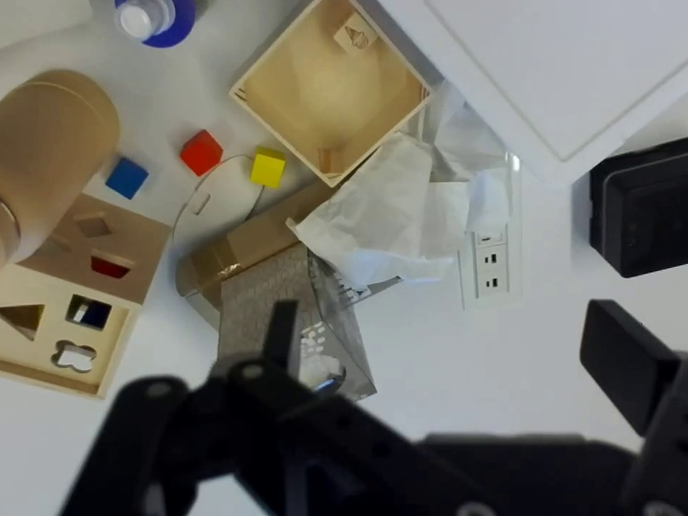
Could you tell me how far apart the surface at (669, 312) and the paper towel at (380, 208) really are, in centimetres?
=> 49.0 centimetres
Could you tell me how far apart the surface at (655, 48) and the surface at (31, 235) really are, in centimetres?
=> 47.7 centimetres
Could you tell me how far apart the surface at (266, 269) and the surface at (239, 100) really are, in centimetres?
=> 16.7 centimetres
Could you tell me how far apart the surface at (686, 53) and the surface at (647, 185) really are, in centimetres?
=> 17.5 centimetres
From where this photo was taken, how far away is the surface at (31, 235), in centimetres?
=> 35.7 centimetres
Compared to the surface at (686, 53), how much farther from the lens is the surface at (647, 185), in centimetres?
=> 14.5 centimetres
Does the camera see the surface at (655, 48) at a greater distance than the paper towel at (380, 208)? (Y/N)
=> N
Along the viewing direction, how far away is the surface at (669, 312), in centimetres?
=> 73.6 centimetres
